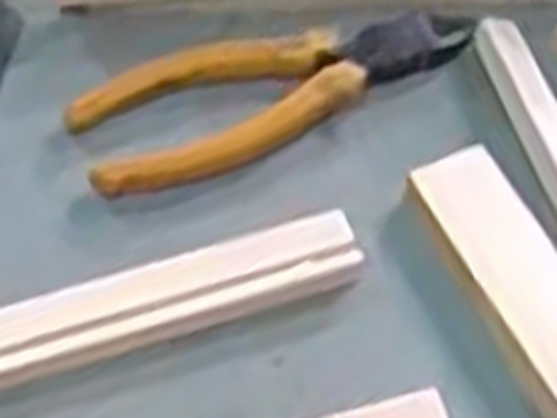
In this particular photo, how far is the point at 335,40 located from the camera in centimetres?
58.4

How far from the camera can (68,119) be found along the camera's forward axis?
1.869 ft

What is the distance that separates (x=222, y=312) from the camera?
52.8 centimetres

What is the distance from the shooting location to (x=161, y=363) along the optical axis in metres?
0.521

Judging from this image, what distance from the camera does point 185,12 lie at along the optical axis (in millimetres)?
593

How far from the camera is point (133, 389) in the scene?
0.517 metres

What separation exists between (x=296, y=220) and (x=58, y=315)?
0.087 metres

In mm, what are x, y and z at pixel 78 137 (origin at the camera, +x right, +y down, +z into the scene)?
(-73, -26, 567)

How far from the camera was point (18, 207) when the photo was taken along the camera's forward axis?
0.554 metres

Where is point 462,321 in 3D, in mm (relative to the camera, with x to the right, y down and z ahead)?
(61, 37, 525)

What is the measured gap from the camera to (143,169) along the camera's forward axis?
0.558m

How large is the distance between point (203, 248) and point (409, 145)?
0.084 metres

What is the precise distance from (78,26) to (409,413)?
7.91 inches

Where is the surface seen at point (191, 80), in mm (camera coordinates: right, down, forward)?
(-32, -48, 578)

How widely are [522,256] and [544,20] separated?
0.111m

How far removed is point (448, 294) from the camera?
0.531 m
